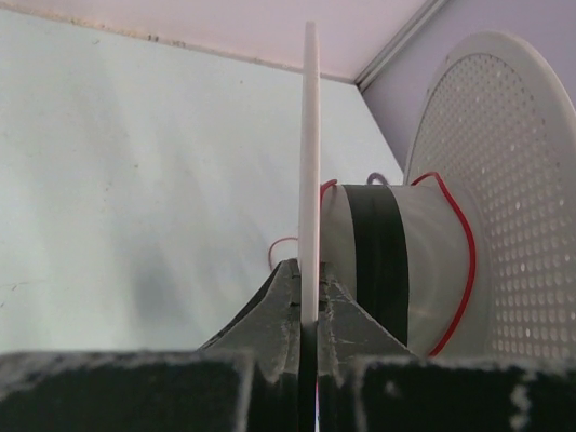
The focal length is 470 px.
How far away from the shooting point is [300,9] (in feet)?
2.78

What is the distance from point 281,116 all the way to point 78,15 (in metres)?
0.35

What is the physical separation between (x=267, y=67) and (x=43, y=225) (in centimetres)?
54.8

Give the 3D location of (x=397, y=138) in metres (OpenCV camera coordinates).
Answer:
(0.254, -0.179, 1.064)

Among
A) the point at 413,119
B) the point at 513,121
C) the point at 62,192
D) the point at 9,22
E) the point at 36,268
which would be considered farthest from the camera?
the point at 413,119

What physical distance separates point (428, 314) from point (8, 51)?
64.4cm

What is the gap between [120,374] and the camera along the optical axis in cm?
3.5

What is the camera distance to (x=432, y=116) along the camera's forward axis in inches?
8.03

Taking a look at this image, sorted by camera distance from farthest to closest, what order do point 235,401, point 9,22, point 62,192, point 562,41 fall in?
point 562,41, point 9,22, point 62,192, point 235,401

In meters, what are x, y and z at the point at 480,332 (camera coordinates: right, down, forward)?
(0.062, 0.037, 0.145)

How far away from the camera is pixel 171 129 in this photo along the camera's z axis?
2.243ft

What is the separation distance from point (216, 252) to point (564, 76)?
2.199ft

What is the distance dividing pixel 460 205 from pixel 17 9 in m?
0.72

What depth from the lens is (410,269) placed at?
0.15 meters

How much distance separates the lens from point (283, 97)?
0.89 meters

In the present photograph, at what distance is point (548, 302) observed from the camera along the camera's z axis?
0.11 meters

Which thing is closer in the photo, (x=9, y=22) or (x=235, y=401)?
(x=235, y=401)

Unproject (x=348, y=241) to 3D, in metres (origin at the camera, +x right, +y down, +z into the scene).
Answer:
(0.021, 0.009, 0.158)

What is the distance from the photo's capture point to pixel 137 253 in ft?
1.81

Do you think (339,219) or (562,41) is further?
(562,41)

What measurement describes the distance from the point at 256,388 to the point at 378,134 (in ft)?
3.35

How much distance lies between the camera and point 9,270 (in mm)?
467

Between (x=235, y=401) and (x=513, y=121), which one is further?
(x=513, y=121)
